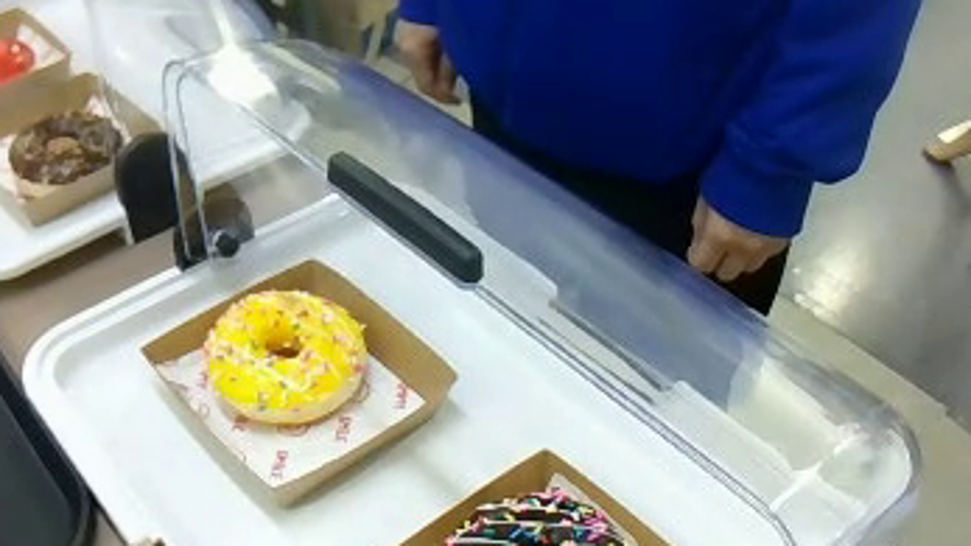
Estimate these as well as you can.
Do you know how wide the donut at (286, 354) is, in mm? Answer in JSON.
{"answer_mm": 91}
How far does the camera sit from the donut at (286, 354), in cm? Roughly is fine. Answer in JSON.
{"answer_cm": 60}
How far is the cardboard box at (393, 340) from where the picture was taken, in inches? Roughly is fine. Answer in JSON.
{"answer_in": 24}
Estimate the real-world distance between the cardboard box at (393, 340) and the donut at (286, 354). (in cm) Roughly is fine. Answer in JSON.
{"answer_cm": 6}
